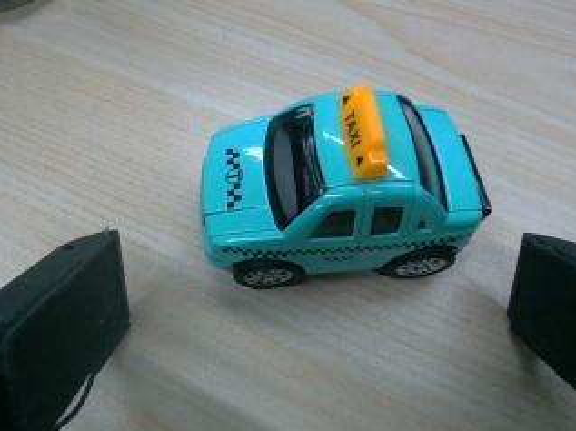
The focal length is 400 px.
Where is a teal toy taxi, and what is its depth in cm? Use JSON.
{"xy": [344, 190], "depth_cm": 7.7}
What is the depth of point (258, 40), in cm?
14.3
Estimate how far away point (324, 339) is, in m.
0.10
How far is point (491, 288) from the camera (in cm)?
10.0
